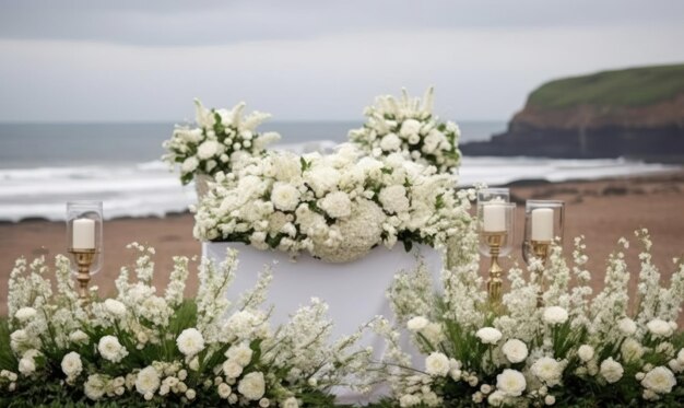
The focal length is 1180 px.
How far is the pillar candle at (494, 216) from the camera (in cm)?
590.2
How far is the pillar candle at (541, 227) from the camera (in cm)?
589.1
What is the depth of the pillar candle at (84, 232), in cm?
568.0
